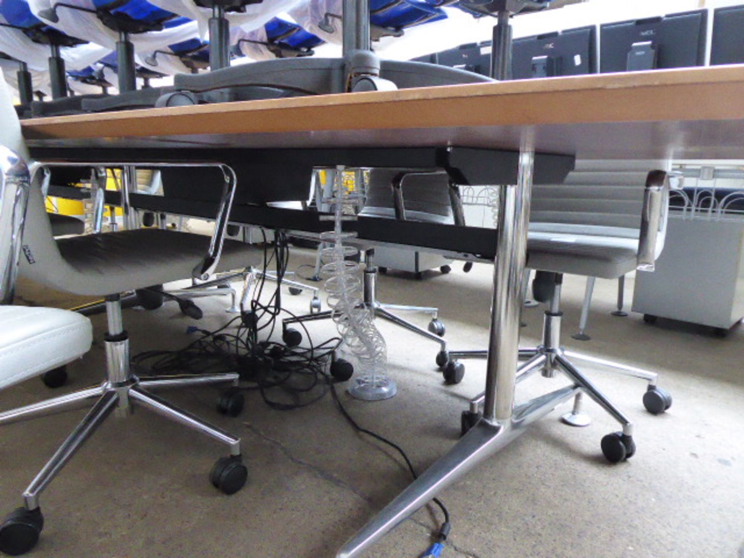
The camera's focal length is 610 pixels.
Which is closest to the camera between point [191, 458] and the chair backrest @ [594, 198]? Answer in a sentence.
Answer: Between point [191, 458] and the chair backrest @ [594, 198], the one closer to the camera is point [191, 458].
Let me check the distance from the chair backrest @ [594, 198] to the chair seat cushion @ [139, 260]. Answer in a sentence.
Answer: The straight-line distance between the chair backrest @ [594, 198] and the chair seat cushion @ [139, 260] is 1.30 m.
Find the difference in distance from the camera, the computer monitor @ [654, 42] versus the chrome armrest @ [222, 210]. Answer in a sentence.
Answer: Subtracting the depth of the chrome armrest @ [222, 210] from that of the computer monitor @ [654, 42] gives 0.92 m.
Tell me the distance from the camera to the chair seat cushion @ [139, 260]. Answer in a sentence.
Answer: The chair seat cushion @ [139, 260] appears at a camera distance of 1.37 m.
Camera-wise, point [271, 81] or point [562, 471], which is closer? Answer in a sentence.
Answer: Of point [271, 81] and point [562, 471], the shallower in depth is point [271, 81].
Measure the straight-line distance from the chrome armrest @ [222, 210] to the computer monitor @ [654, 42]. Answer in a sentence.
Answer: The 3D distance between the chrome armrest @ [222, 210] and the computer monitor @ [654, 42] comes to 1.80 m.
